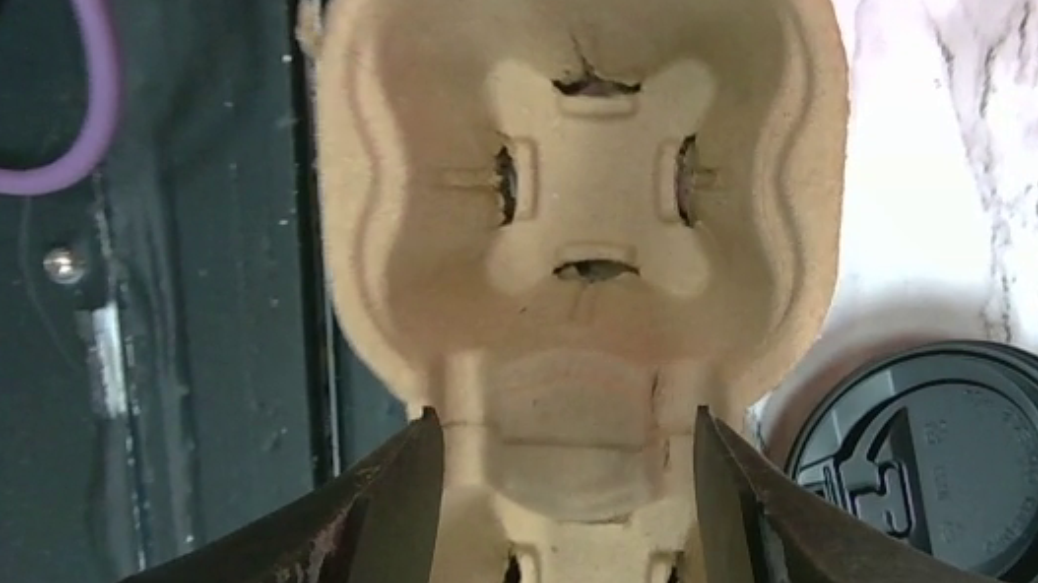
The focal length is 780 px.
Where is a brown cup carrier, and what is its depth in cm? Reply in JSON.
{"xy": [582, 93], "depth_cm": 19.4}
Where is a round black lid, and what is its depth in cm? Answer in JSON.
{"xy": [962, 448], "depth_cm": 22.0}
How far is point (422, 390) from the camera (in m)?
0.164
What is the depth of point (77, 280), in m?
0.241
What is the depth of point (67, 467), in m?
0.256
